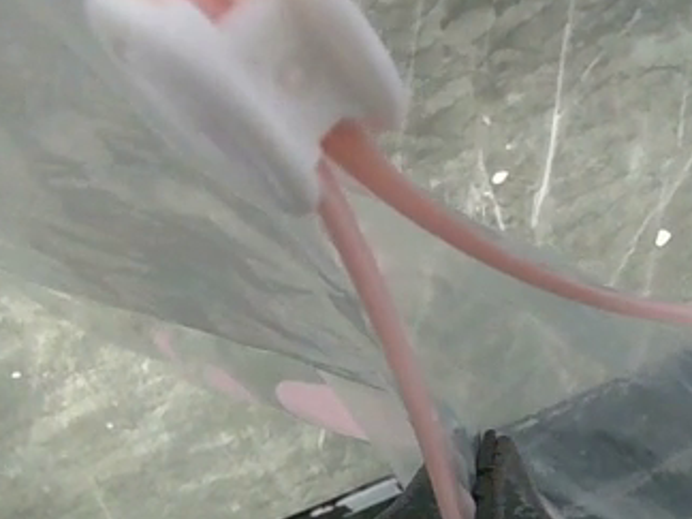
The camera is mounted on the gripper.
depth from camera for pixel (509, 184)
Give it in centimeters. Somewhere near 45.8 cm.
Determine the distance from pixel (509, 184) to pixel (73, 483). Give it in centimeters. Best guess: 24.7 cm.
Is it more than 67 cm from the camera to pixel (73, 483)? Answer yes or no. No.
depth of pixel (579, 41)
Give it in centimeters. Depth: 45.0 cm.
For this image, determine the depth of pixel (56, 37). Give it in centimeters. I'd say 37.8 cm.
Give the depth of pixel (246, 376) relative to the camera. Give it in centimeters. Depth: 44.7 cm.
